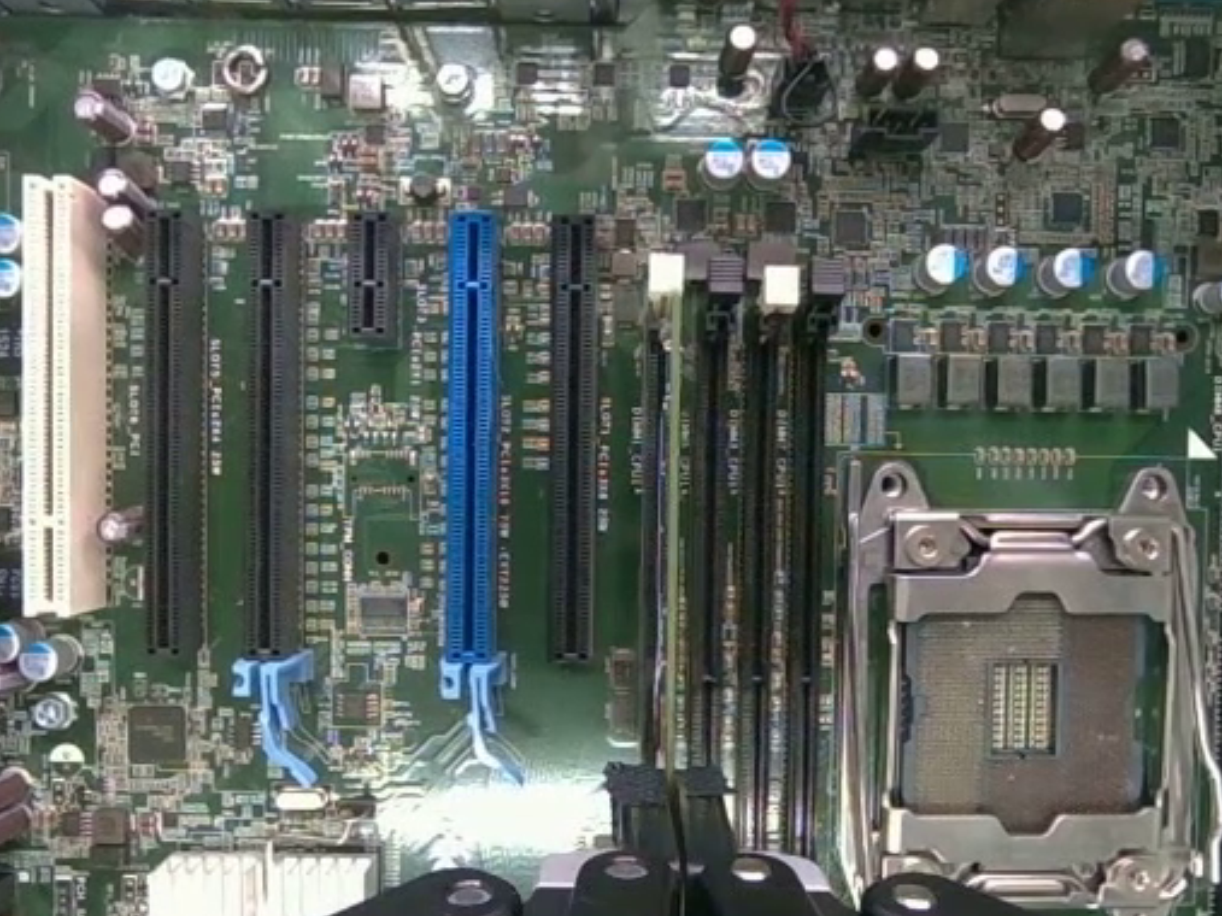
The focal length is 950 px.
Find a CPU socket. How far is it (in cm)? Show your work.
Location: (1020, 676)
Edge pixels: (840, 697), (1206, 707)
Apparent size = √((1206 − 840)² + (707 − 697)²) = 366 px
True size ≈ 7.9 cm
Depth = focal length × true size ÷ apparent size = 950 × 7.9 ÷ 366 = 20.5 cm
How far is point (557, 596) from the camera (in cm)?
19.9
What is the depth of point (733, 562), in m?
0.201
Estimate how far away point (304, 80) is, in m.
0.198
